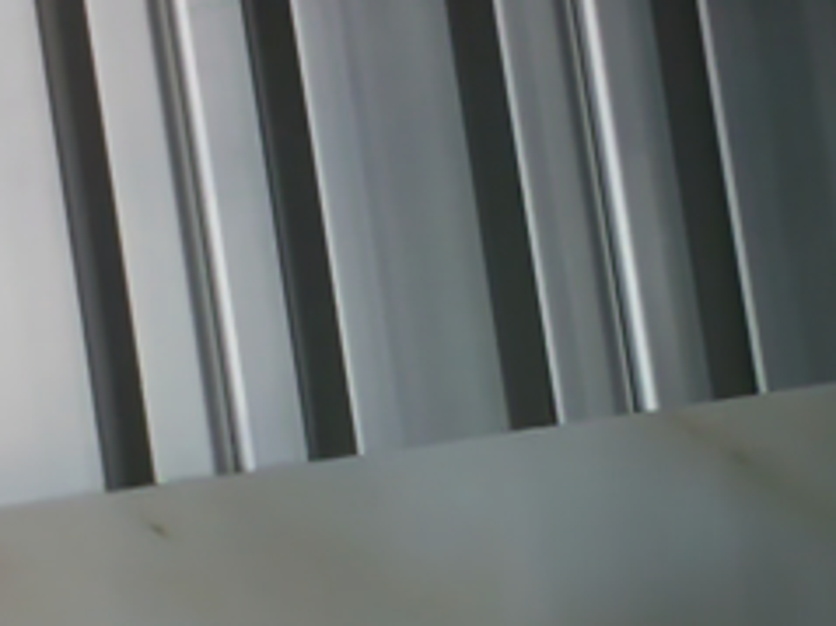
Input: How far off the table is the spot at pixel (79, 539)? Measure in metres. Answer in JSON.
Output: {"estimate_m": 0.000}
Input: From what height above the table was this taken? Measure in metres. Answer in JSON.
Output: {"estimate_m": 0.307}
